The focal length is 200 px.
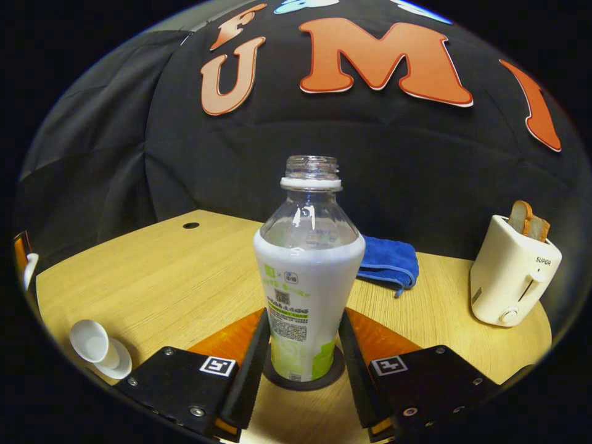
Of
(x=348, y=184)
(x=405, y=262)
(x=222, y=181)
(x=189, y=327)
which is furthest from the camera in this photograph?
(x=222, y=181)

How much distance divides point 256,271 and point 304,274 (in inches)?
11.34

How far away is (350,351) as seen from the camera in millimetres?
83

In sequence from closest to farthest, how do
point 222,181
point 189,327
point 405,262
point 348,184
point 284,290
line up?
point 284,290 < point 189,327 < point 405,262 < point 348,184 < point 222,181

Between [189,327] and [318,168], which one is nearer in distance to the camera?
[318,168]

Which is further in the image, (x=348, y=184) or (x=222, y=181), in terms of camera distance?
(x=222, y=181)

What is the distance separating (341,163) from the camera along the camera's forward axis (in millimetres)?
423

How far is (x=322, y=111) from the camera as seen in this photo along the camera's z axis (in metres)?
0.39

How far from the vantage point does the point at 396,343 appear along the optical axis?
0.257 feet

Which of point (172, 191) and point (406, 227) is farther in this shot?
point (172, 191)

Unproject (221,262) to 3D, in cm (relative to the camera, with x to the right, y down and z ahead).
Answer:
(-14.9, 9.1, 36.8)

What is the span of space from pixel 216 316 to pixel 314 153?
0.43 meters

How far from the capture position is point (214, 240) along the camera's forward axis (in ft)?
1.52

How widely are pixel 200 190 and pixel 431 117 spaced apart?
2.418 ft

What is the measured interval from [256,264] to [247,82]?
0.56 metres

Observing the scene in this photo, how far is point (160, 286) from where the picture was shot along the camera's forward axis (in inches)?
10.75

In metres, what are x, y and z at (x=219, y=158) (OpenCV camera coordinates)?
(-0.246, -0.232, 0.570)

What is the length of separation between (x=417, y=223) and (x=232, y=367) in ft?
1.49

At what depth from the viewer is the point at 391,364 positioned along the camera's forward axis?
0.06m

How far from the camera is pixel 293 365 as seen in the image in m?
0.11

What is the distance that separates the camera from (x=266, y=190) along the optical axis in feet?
1.79

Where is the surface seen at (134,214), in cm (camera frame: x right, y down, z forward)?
(-72.8, -4.5, 67.3)

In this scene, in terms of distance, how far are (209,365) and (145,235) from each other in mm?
595
